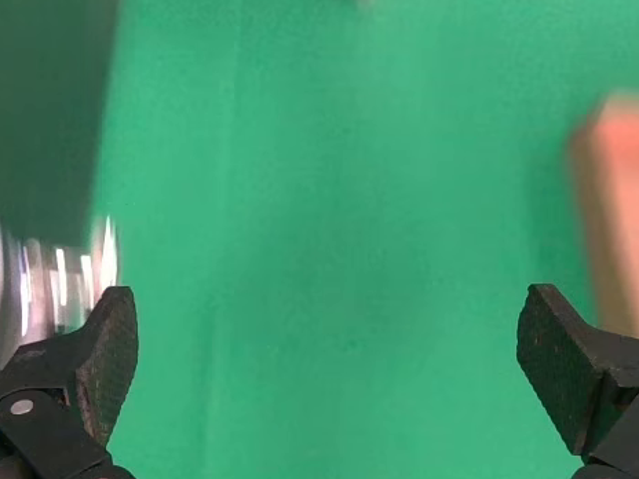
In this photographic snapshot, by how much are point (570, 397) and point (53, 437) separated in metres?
0.099

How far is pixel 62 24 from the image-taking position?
1.528 ft

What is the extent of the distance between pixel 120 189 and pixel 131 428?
16.6 centimetres

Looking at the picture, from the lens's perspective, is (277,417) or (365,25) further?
(365,25)

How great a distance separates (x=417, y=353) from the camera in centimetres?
41.2

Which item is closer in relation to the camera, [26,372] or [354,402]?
[26,372]

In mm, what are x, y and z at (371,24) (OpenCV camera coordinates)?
(42, -178, 511)

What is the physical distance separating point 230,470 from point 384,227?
0.655 feet

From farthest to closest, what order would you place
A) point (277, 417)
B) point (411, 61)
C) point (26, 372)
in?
1. point (411, 61)
2. point (277, 417)
3. point (26, 372)

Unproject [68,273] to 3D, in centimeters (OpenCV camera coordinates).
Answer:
(-16.8, 2.3, 39.4)

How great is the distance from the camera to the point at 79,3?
1.559 ft

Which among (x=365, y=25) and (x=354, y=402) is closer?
(x=354, y=402)

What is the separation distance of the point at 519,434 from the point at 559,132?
24.5cm

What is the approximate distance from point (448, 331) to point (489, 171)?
0.444 feet

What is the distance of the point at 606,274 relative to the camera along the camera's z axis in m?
0.449

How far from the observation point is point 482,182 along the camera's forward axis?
1.543 ft

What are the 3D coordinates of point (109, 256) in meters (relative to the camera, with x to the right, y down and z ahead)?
(-0.143, 0.012, 0.403)

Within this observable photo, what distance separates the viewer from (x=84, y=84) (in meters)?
0.449

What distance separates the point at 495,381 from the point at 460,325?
45 mm

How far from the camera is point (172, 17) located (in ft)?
1.586

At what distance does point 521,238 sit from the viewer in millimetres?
457

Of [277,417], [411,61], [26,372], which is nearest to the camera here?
[26,372]

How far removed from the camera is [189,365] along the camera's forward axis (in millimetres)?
384
